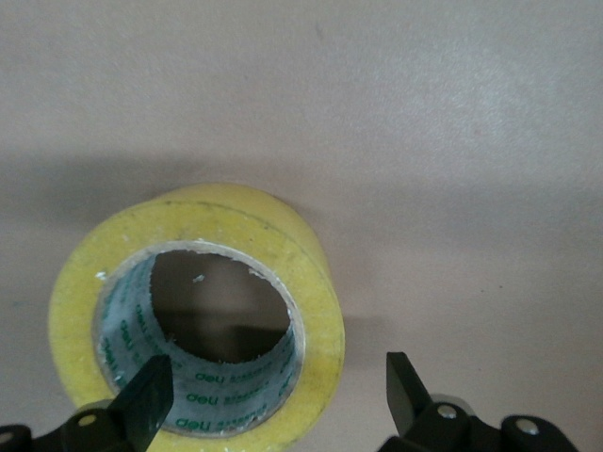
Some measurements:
Determine the distance from the spot at pixel <195, 332> to the spot at pixel <284, 200>.
A: 8.1 cm
B: 13.6 cm
Answer:
A
Which is further into the scene, the spot at pixel <271, 76> or the spot at pixel <261, 291>?
A: the spot at pixel <271, 76>
B: the spot at pixel <261, 291>
Answer:
B
The spot at pixel <119, 76>: how much farther than the spot at pixel <75, 252>?
Answer:
2.4 cm
What's the camera depth reading for the spot at pixel <195, 332>?
A: 8.9 cm
B: 18.2 cm
Answer:
B
Distance of the spot at pixel <491, 15> from the lens?
A: 31.8 cm
B: 14.6 cm
Answer:
B
What distance is the spot at pixel <284, 200> from the camera at?
A: 26.0 cm
B: 10.4 cm
C: 16.5 cm
D: 41.0 cm
Answer:
C
